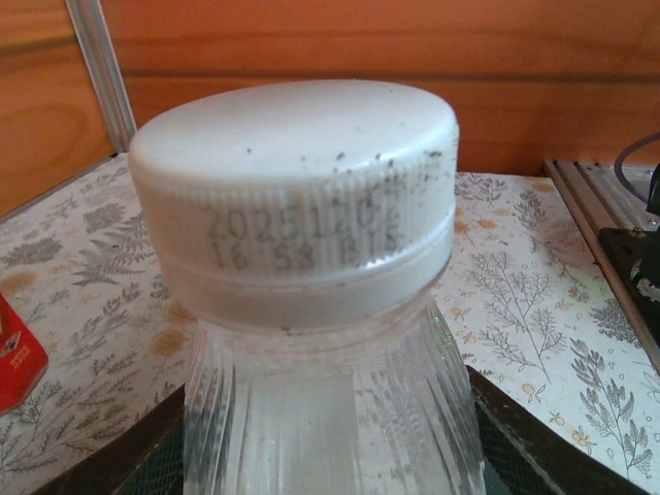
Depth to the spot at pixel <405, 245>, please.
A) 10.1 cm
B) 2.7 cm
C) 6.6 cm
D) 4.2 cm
C)

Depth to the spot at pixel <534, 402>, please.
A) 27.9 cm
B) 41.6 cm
A)

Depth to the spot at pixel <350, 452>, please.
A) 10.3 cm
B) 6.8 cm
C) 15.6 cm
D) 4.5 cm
B)

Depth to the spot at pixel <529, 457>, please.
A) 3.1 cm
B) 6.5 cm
B)

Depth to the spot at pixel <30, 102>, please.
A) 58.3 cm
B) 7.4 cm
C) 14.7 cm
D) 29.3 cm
A)

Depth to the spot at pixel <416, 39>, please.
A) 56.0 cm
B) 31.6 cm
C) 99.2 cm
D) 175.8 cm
A)

